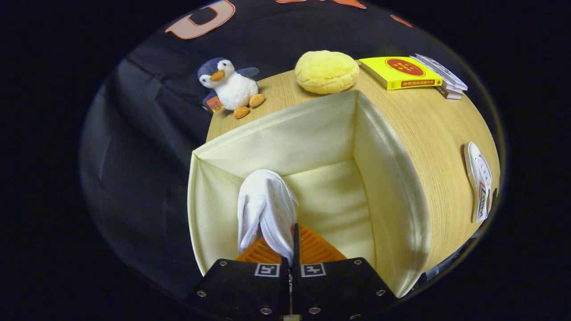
### I want to know how far the open cream fabric storage box at 312,133 is from the camera. [mm] Tell me briefly.
Approximately 162 mm.

### Depth to the spot at pixel 359,83, please. [mm] Tell me briefly.
310 mm from the camera.

### Does the camera see the plush penguin at 230,87 from a shorter distance than the yellow round cushion at 326,71?
Nope.

### How far away does the spot at pixel 289,63 sit from the point where this was shot in mm? Tell me briefly.
It's about 446 mm away.

### Depth reading at the spot at pixel 296,86 in mm? Tell me briefly.
Somewhere near 372 mm.

### I want to know how far the spot at pixel 314,111 is from the camera. [mm] Tell me briefly.
131 mm from the camera.

### the spot at pixel 179,179 further than 300 mm from cam
Yep.

